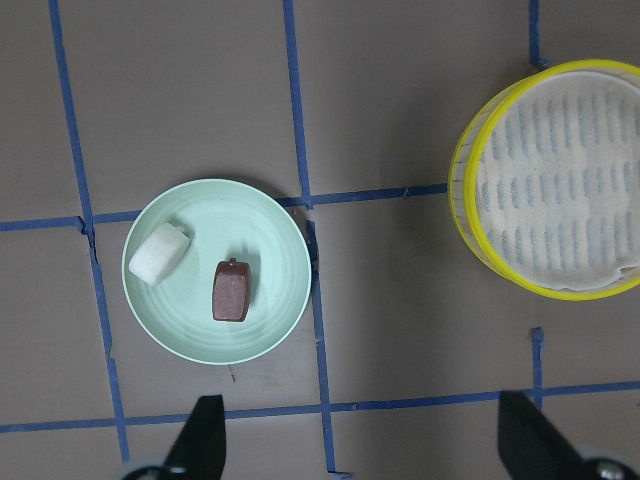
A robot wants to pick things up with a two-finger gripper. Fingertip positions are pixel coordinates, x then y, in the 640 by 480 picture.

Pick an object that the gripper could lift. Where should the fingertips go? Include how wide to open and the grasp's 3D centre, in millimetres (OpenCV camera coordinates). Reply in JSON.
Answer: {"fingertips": [[209, 281], [262, 288]], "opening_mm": 58, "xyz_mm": [-93, 46, 496]}

